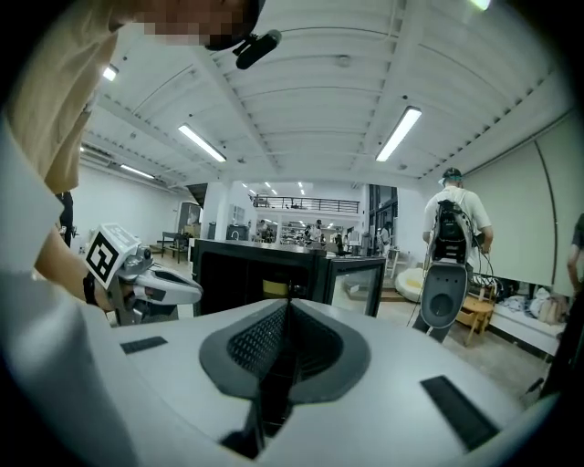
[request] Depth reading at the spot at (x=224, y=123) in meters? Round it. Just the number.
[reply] 1.8
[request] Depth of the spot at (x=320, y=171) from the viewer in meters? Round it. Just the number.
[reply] 2.9
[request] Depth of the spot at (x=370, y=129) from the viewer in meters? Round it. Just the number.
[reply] 1.6
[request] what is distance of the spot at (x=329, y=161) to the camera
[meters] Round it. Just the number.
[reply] 2.5
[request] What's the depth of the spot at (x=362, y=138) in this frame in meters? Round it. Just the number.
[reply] 1.8
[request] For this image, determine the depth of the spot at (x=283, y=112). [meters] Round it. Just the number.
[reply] 1.6
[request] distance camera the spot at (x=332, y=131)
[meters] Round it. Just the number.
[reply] 1.8
